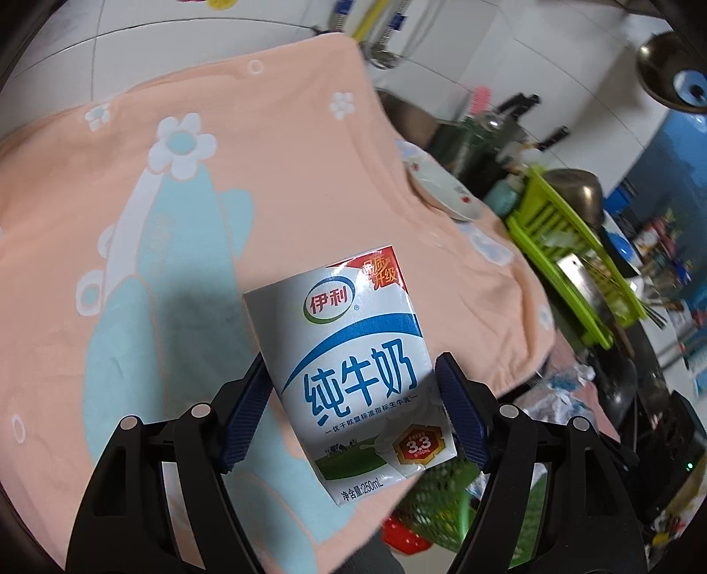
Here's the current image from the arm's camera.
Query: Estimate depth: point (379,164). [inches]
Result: 15.6
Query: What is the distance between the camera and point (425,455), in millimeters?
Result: 104
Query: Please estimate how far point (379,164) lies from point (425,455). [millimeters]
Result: 395
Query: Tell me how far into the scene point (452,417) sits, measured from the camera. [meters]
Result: 0.092
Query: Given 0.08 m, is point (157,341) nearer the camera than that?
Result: nope
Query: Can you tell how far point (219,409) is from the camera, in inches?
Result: 2.9
